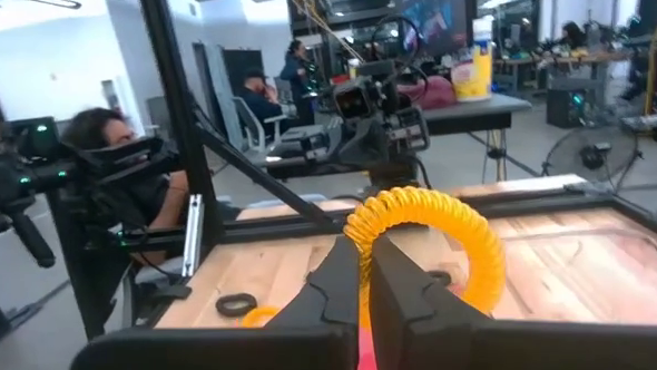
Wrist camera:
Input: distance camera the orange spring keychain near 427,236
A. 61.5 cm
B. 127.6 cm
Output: A. 61.5 cm
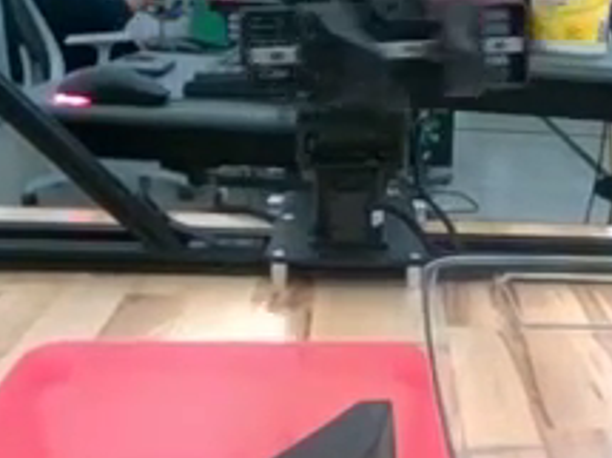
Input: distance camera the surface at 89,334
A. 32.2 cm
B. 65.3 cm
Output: B. 65.3 cm
